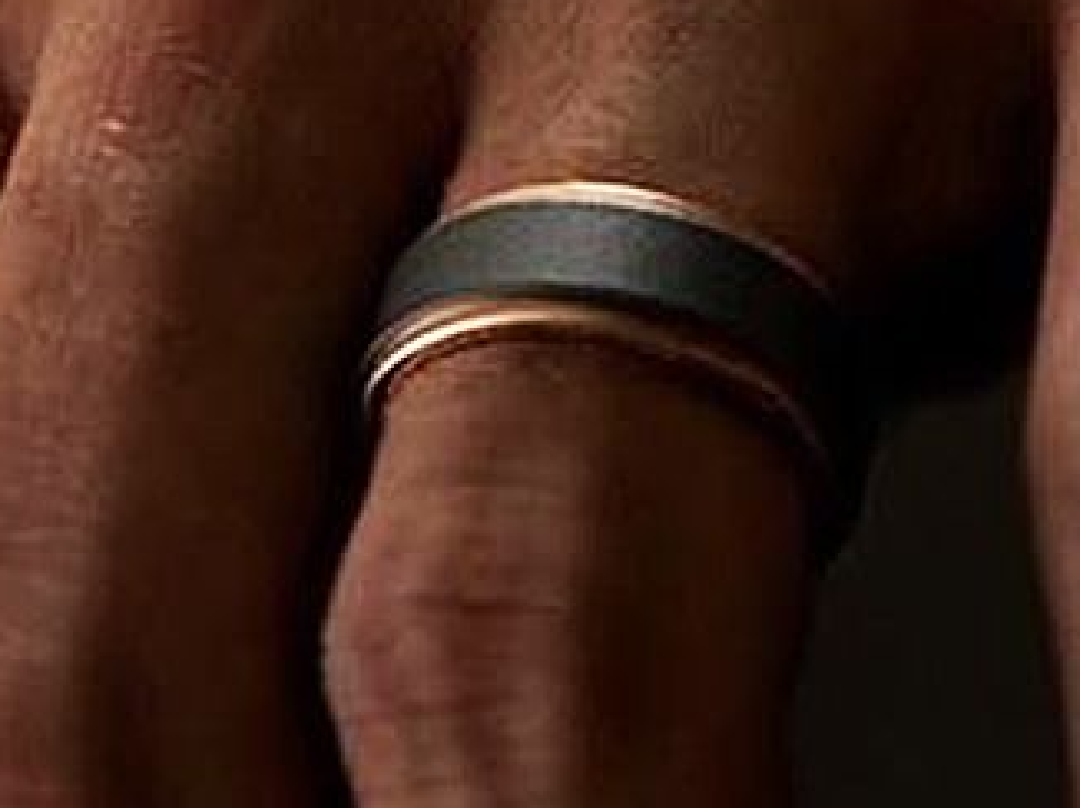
pixel (392, 614) distance from viewpoint ... 0.409m
the ring at (641, 309) → pixel (61, 538) length ... 0.030m
camera range to the ring ... 0.414m
distance from pixel (392, 614) to pixel (650, 81) ... 0.032m
